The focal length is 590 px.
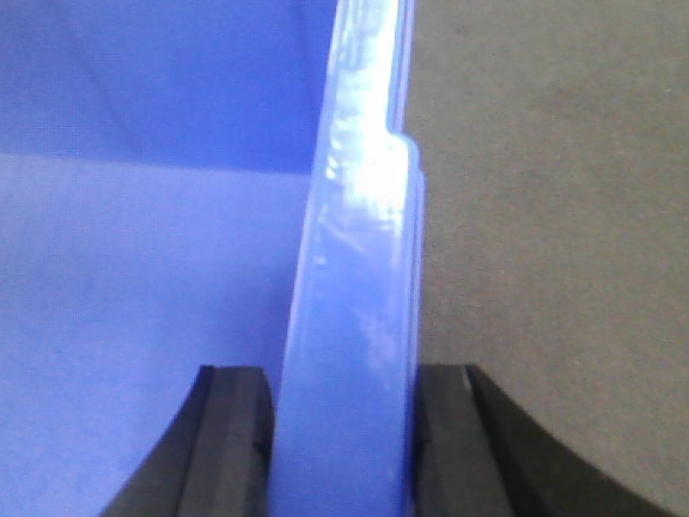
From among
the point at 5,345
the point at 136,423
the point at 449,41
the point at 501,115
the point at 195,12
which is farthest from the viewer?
the point at 449,41

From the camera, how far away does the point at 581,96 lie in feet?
1.806

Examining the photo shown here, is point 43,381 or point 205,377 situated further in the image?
point 43,381

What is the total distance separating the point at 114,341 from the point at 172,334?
29 millimetres

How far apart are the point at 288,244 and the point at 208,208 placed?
0.162 feet

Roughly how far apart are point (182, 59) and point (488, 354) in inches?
11.05

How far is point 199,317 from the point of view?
0.955 ft

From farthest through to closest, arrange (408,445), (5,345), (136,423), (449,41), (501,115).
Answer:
1. (449,41)
2. (501,115)
3. (5,345)
4. (136,423)
5. (408,445)

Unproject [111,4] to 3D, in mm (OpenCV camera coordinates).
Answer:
(-92, -101, 232)

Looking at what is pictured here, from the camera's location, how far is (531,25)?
609 mm

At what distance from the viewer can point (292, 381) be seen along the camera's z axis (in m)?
0.103

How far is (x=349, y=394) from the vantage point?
10.2cm

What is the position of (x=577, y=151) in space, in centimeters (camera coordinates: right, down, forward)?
(20.0, -9.2, 51.5)

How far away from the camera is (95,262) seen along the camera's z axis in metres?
0.308

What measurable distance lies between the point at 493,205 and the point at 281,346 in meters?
0.264

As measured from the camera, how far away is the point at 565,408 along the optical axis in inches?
15.52

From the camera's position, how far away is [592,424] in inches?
15.26

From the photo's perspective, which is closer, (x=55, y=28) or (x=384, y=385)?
(x=384, y=385)

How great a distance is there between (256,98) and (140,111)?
2.49 inches

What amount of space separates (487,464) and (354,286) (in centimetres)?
3.8

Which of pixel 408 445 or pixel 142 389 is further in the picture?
pixel 142 389

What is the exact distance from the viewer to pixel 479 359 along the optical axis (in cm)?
41.4

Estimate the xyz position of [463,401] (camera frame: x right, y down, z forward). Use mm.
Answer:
(20, 24, 101)
